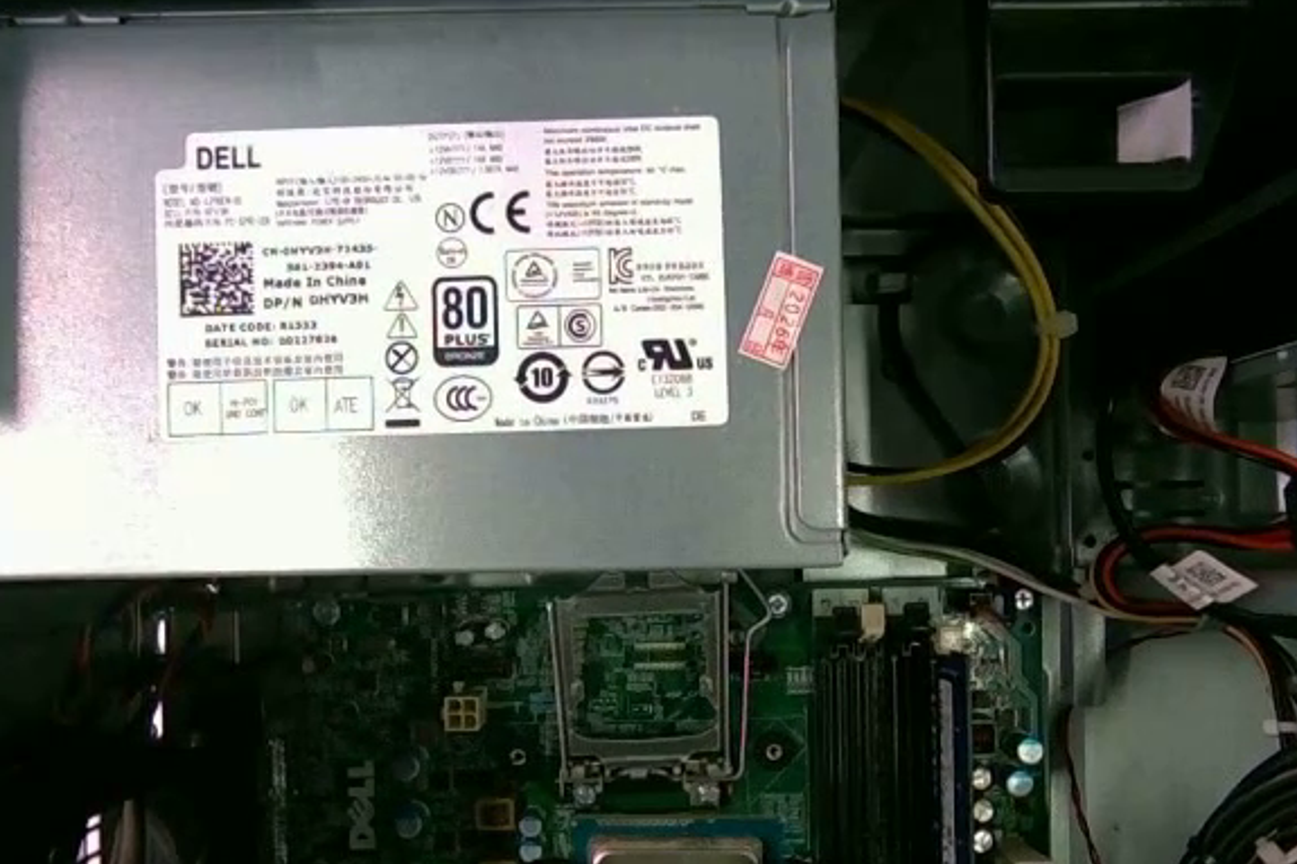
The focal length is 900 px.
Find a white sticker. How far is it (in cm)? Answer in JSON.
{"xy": [434, 276], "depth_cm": 12.1}
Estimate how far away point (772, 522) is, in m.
0.12
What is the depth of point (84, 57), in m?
0.12
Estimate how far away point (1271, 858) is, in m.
0.20
